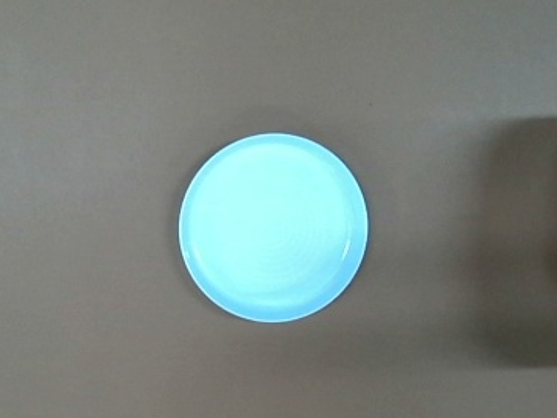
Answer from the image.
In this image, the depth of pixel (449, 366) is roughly 637 millimeters.
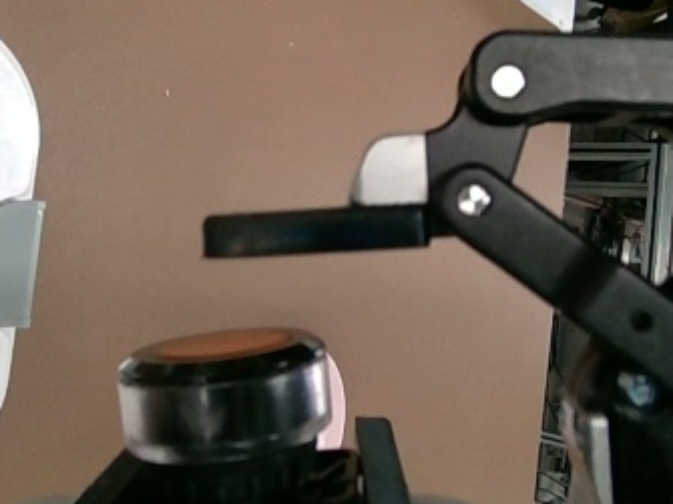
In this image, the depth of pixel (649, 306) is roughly 130 millimeters.
